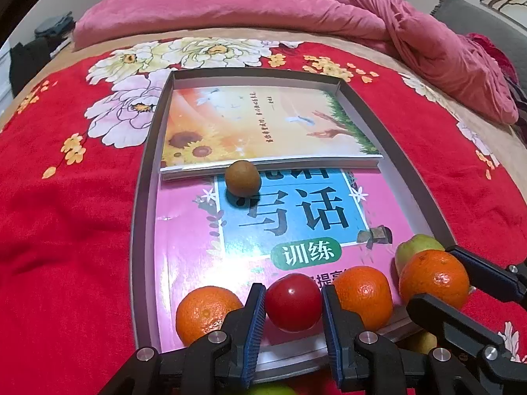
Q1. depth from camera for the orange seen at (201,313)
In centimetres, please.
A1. Approx. 10.3 centimetres.

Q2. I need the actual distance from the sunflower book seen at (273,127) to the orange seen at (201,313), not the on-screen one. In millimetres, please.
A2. Approx. 179 millimetres.

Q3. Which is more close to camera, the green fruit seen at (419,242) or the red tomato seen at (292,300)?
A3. The red tomato.

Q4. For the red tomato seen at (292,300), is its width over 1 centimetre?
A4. Yes.

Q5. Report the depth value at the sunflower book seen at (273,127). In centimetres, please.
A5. Approx. 21.7 centimetres.

